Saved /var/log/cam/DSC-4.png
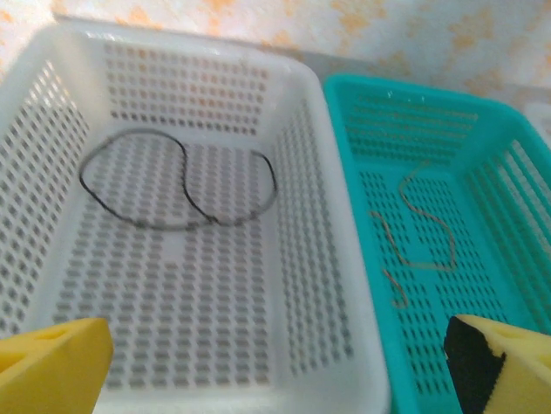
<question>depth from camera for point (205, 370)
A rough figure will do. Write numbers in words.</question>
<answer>two hundred sixty-six millimetres</answer>
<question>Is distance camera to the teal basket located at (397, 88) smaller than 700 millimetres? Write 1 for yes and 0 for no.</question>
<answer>1</answer>
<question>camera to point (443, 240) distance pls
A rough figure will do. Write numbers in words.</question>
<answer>four hundred eight millimetres</answer>
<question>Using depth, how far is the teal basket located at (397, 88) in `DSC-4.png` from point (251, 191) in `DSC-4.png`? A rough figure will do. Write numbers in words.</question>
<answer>two hundred millimetres</answer>
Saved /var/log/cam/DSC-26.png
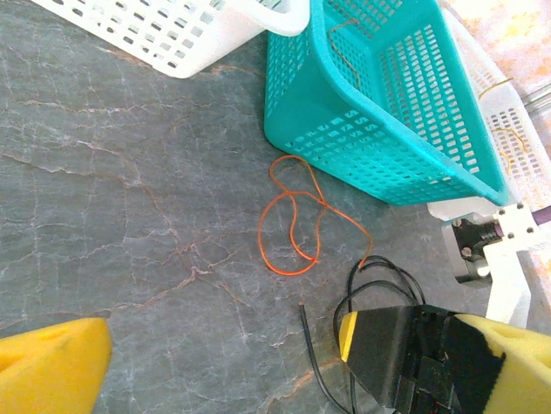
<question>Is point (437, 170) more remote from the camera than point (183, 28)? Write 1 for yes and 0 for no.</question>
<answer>1</answer>
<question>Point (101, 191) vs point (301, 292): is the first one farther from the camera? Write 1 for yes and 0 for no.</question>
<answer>0</answer>
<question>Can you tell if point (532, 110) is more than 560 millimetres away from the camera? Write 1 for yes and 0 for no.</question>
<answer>1</answer>
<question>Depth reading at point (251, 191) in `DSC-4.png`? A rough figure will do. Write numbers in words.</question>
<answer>three hundred seventy-seven millimetres</answer>
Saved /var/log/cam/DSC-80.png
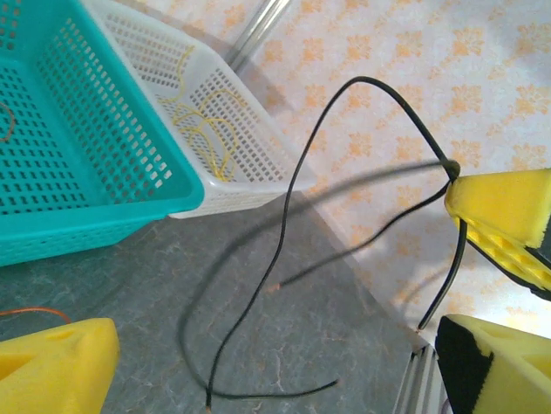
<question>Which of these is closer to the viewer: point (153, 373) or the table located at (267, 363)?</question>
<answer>point (153, 373)</answer>
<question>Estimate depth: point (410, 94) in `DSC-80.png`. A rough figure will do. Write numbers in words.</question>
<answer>six hundred thirty-nine millimetres</answer>
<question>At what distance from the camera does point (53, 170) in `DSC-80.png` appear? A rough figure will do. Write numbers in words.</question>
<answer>three hundred forty-nine millimetres</answer>
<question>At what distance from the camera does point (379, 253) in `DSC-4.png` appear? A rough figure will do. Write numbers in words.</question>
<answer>three hundred seventy-three millimetres</answer>
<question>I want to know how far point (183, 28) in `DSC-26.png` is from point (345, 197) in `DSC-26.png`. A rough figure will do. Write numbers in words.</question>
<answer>two hundred fourteen millimetres</answer>
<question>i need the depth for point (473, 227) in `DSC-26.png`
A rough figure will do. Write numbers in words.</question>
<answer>two hundred nine millimetres</answer>
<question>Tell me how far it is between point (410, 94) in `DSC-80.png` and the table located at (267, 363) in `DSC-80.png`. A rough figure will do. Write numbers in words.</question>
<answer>five hundred thirty-two millimetres</answer>
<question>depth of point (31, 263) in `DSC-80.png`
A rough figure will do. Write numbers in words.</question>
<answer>two hundred eighty millimetres</answer>
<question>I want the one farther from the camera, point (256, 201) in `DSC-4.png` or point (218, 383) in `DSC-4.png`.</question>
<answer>point (256, 201) in `DSC-4.png`</answer>
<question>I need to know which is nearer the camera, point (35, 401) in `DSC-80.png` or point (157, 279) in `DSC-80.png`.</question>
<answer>point (35, 401) in `DSC-80.png`</answer>
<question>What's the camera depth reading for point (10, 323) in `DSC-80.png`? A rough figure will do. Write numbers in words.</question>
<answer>two hundred forty-four millimetres</answer>
